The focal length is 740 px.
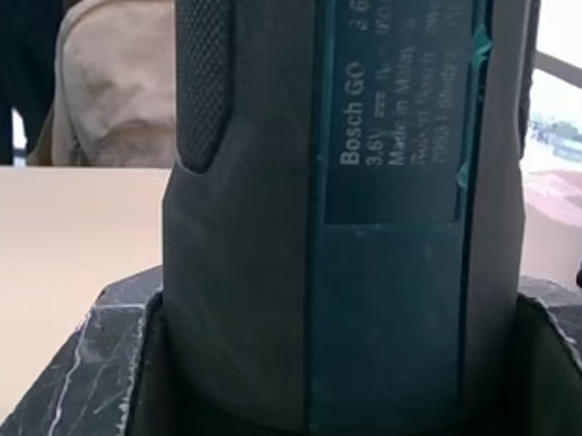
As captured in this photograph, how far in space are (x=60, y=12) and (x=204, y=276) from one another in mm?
953

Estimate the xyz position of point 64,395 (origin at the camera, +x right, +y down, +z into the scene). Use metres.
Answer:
(-0.020, 0.016, 0.065)

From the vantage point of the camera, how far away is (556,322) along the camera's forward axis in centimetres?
7.3

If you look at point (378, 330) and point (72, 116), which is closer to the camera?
point (378, 330)

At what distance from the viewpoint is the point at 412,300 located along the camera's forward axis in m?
0.067

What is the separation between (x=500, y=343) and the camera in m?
0.075

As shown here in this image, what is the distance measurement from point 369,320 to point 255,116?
0.068 feet

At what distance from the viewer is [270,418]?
0.233 feet

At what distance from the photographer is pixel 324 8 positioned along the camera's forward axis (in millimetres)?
60

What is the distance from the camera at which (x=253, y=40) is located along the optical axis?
0.062m

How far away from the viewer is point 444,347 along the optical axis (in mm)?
70

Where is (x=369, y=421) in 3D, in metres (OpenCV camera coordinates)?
(0.007, 0.019, 0.070)

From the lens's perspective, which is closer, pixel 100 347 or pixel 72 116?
pixel 100 347

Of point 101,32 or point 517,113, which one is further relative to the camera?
point 101,32

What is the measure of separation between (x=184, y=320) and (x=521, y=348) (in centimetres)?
3.5

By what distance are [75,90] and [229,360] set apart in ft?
2.505

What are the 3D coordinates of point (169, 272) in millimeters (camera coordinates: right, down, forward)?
(-12, 5, 74)

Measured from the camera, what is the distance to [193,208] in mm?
69

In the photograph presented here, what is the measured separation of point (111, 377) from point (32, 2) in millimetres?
970

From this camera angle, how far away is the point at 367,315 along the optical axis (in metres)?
0.067
